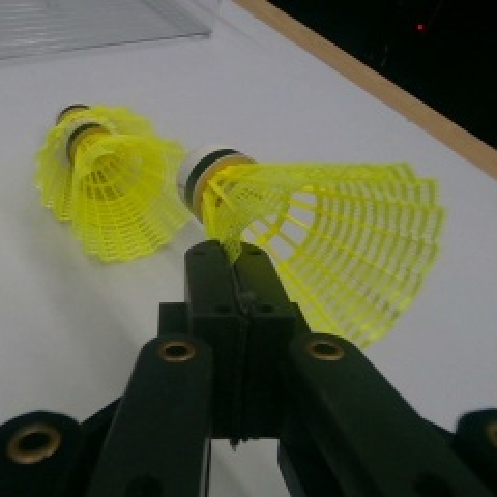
Depth estimate for the yellow shuttlecock seen at x=119, y=201, please.
Answer: ~23.8 centimeters
Not the length, the width: how wide is the yellow shuttlecock seen at x=119, y=201?
Answer: ~7.7 centimeters
